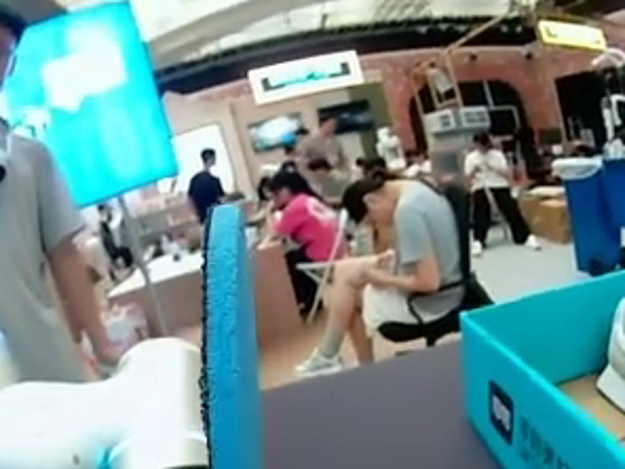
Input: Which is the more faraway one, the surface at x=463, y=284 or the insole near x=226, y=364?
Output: the surface at x=463, y=284
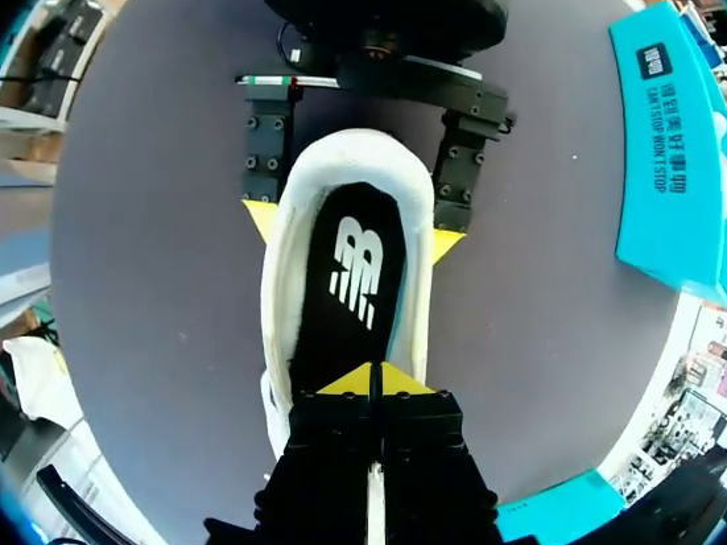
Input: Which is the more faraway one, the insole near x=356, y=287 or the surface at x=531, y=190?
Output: the surface at x=531, y=190
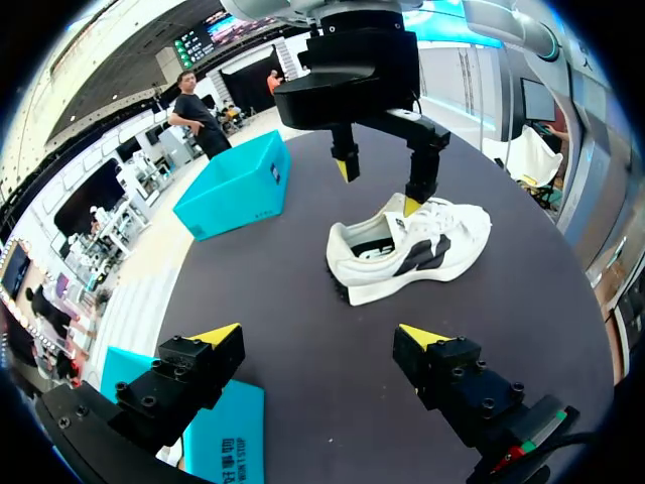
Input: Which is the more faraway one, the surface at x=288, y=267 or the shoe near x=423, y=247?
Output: the surface at x=288, y=267
